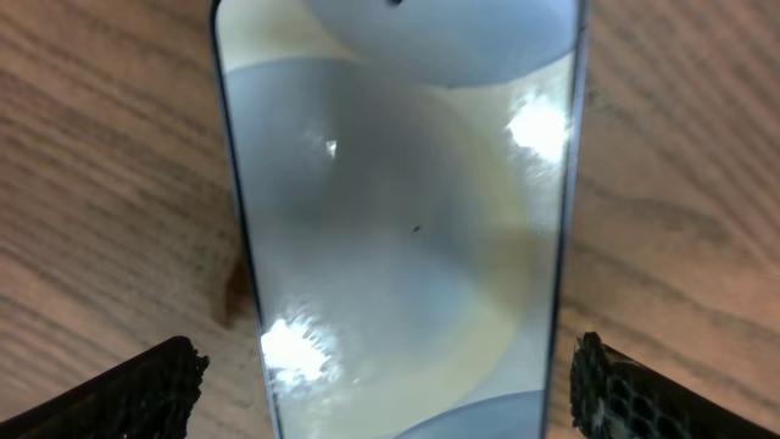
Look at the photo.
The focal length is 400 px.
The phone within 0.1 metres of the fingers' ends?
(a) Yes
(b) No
a
